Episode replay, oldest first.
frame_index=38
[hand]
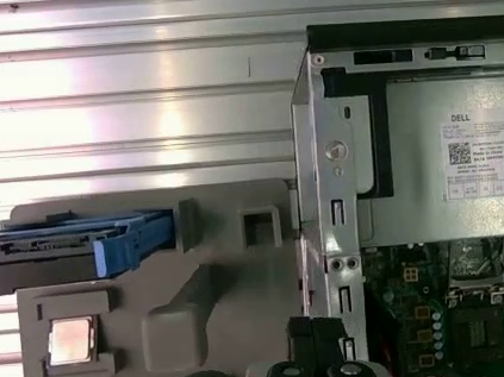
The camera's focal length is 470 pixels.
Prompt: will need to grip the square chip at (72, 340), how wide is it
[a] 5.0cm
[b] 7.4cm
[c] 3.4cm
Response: [c]

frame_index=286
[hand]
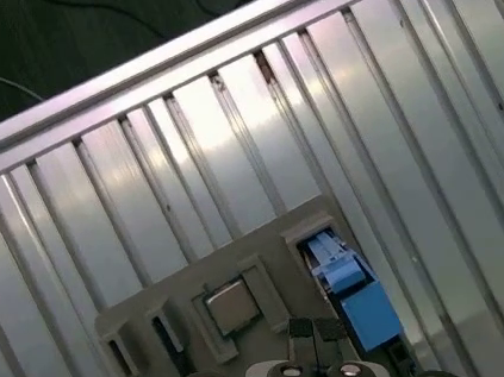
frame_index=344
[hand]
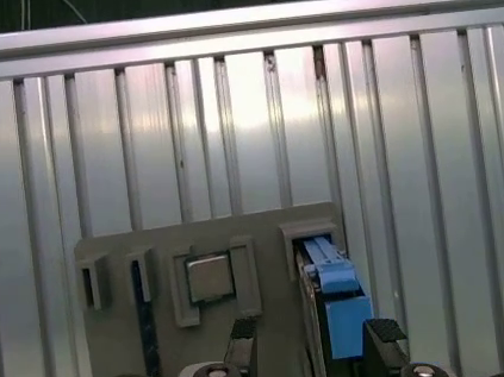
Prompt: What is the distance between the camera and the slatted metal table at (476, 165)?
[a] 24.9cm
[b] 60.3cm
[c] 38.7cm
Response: [c]

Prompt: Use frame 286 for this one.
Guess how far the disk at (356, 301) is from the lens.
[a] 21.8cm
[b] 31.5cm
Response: [a]

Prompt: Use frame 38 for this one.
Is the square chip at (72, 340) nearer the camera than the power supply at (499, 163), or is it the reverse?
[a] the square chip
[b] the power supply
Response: [b]

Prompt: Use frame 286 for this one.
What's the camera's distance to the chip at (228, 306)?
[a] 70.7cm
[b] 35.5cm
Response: [b]

